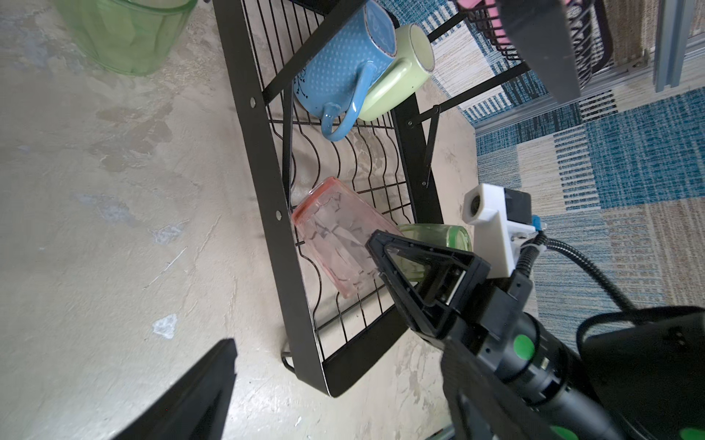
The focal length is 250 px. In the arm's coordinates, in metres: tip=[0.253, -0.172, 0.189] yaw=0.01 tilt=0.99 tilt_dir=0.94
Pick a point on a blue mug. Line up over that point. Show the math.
Blue mug: at (344, 65)
Spot straight below the gripper: (207, 314)
Gap right in the picture ~ 0.066 m
Gap up in the picture ~ 0.220 m
Picture right, in the arm's axes = (cos(yaw), sin(yaw)) = (cos(0.01), sin(0.01)) = (1.000, 0.010)
Picture up, in the arm's axes = (-sin(yaw), cos(yaw)) = (-0.010, 1.000)
Move = gap right * picture right + gap up * picture up = 0.066 * (1.000, 0.010) + 0.220 * (-0.010, 1.000) = (0.064, 0.221) m
New position = tip + move = (0.253, -0.172) + (0.064, 0.221) = (0.317, 0.049) m
Distance to move = sqrt(0.064**2 + 0.221**2) = 0.230 m
Lined up before moving (within 0.02 m)? 0.230 >= 0.02, so no
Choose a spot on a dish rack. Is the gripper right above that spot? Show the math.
Dish rack: at (265, 160)
Spot straight below the gripper: (207, 314)
Gap right in the picture ~ 0.016 m
Gap up in the picture ~ 0.127 m
Picture right, in the arm's axes = (cos(yaw), sin(yaw)) = (cos(0.01), sin(0.01)) = (1.000, 0.010)
Picture up, in the arm's axes = (-sin(yaw), cos(yaw)) = (-0.010, 1.000)
Move = gap right * picture right + gap up * picture up = 0.016 * (1.000, 0.010) + 0.127 * (-0.010, 1.000) = (0.015, 0.127) m
New position = tip + move = (0.253, -0.172) + (0.015, 0.127) = (0.268, -0.045) m
Distance to move = sqrt(0.015**2 + 0.127**2) = 0.128 m
Lined up (within 0.02 m)? 0.128 >= 0.02, so no
